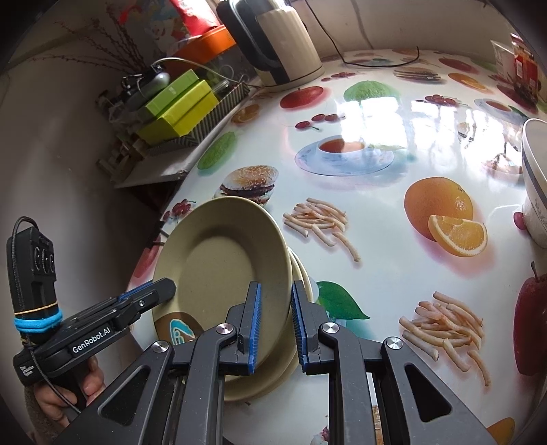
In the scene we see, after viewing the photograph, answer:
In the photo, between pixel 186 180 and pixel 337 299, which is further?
pixel 186 180

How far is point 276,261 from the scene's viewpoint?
0.421ft

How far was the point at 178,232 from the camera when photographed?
0.185m

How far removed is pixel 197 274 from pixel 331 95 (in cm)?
31.7

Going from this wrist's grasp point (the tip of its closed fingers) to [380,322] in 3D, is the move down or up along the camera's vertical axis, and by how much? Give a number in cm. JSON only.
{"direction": "down", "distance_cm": 2.2}

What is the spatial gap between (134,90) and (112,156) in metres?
0.541

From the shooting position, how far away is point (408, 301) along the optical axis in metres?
0.113

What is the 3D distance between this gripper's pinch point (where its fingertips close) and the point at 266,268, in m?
0.015

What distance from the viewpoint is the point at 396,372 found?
49 mm

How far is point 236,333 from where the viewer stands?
7.9cm

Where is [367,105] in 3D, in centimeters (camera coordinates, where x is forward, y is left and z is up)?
(22.7, -12.8, 17.3)

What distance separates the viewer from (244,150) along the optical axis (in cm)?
29.4

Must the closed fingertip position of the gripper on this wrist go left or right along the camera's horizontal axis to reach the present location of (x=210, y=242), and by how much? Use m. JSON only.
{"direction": "left", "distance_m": 0.055}

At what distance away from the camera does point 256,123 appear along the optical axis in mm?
324

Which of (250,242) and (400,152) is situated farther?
(400,152)

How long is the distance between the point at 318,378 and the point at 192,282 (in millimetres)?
127

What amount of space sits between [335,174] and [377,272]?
106mm

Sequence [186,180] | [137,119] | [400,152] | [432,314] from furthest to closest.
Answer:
[137,119]
[186,180]
[400,152]
[432,314]

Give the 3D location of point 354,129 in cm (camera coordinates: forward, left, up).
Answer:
(21.4, -9.6, 12.2)

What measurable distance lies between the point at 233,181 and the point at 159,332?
19.8cm

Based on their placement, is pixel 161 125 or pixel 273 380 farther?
pixel 161 125

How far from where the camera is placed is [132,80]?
350 millimetres

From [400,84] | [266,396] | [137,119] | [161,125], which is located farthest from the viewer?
[137,119]

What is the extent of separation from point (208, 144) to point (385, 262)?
0.415 meters

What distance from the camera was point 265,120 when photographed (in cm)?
31.7

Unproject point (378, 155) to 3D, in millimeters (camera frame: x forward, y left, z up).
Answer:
(181, -105, 77)

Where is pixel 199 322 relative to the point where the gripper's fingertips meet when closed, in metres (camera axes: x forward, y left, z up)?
(0.020, 0.059, -0.035)
